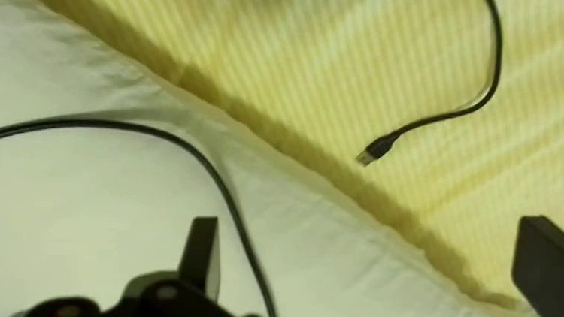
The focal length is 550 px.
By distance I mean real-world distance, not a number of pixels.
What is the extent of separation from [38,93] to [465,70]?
0.286 metres

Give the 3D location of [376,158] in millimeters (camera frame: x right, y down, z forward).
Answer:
(74, 0, 437)

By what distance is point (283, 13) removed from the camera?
0.368 meters

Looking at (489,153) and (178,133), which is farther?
(489,153)

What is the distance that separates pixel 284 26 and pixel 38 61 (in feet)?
0.515

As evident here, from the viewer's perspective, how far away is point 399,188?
0.456 m

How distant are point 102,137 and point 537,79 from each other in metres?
0.308

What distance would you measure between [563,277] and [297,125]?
29.1 centimetres

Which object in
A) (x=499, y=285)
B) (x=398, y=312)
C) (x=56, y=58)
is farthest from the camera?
(x=499, y=285)

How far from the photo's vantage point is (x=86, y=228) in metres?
0.330

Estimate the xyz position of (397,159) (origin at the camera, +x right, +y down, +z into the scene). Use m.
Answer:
(0.091, 0.001, 0.440)

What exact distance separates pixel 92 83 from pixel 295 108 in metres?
0.151

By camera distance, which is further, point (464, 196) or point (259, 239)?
point (464, 196)

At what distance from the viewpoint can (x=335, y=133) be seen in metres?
0.422

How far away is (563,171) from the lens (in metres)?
0.459

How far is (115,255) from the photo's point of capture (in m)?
0.337

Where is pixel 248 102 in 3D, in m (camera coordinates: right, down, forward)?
(-0.025, -0.041, 0.401)

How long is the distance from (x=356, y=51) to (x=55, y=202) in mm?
221

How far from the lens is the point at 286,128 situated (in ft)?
1.366

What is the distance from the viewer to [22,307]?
35.2cm

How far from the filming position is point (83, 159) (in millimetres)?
317

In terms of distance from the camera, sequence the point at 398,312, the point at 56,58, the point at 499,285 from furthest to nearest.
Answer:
the point at 499,285 > the point at 398,312 > the point at 56,58

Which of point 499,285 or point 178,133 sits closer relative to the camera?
point 178,133
